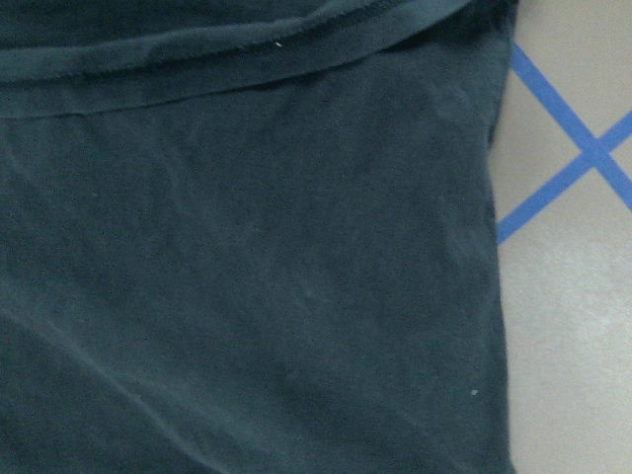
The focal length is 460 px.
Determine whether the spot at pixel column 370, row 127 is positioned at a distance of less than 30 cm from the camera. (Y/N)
Y
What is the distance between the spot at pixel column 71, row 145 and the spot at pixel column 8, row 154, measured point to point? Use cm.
3.7 cm or so.
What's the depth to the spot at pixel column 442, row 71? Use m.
0.214 m, roughly.
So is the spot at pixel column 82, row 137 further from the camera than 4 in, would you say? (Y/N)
Y
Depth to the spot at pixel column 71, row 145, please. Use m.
The spot at pixel column 71, row 145 sits about 0.238 m away.
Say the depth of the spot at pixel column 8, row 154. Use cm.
About 24.2 cm.
